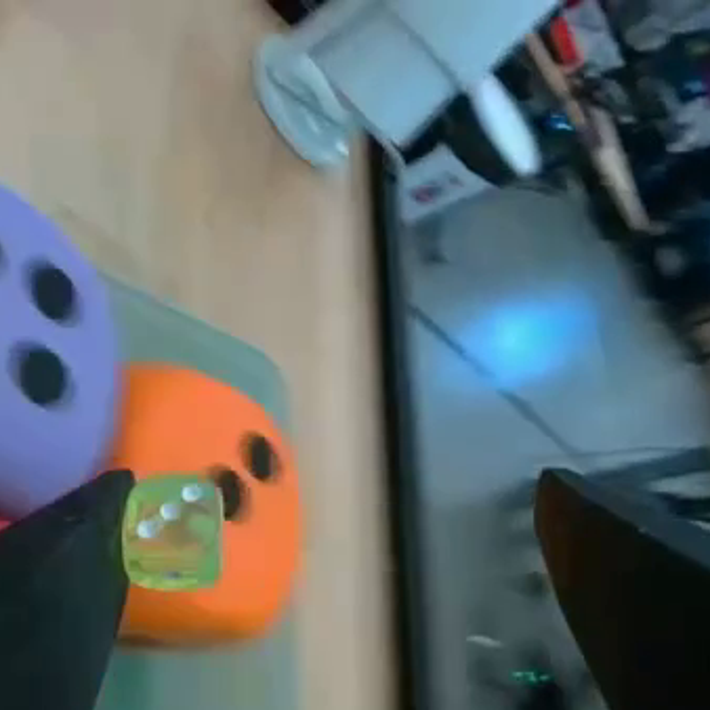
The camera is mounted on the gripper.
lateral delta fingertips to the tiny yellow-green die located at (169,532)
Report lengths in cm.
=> 2.5 cm left
